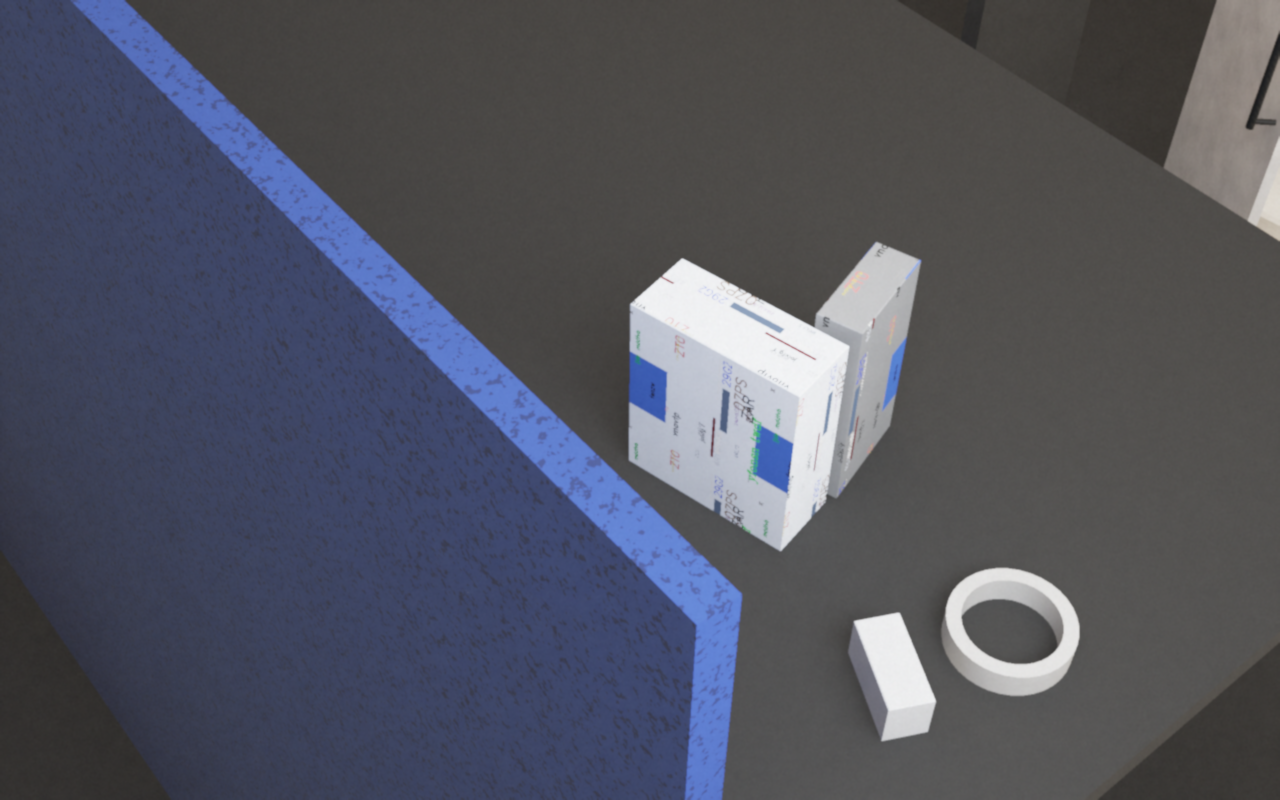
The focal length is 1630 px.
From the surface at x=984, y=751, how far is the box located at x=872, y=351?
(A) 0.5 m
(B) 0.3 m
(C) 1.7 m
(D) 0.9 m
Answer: B
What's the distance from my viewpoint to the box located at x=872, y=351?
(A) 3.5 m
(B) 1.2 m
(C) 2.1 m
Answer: B
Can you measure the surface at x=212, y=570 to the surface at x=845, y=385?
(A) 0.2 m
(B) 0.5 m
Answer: B
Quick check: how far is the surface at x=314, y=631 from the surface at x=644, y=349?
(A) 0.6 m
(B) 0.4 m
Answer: B
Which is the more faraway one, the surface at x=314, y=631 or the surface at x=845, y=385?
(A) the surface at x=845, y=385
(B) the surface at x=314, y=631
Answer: A
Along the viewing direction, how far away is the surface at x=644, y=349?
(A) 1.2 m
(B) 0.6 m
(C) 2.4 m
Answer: A
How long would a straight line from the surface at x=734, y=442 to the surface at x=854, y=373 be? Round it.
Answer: 0.1 m
